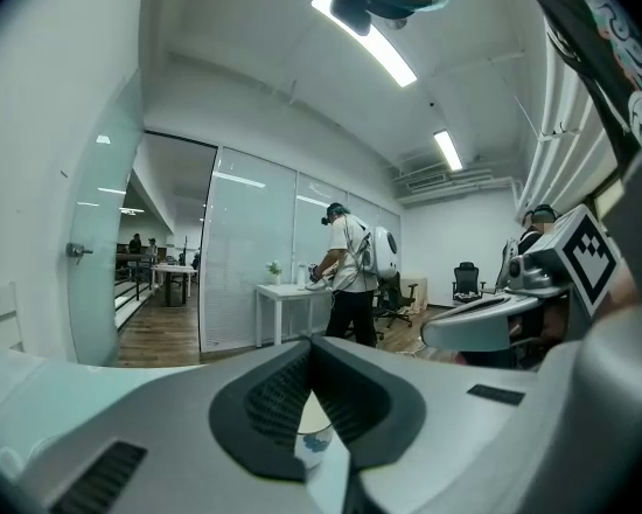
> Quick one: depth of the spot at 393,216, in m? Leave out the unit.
4.035
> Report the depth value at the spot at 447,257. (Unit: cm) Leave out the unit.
374.6
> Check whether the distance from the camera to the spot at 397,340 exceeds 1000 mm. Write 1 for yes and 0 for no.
1
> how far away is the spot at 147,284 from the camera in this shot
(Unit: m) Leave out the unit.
2.696
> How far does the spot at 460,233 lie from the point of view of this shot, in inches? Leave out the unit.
139.9
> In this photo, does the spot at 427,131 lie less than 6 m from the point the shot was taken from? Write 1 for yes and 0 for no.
1
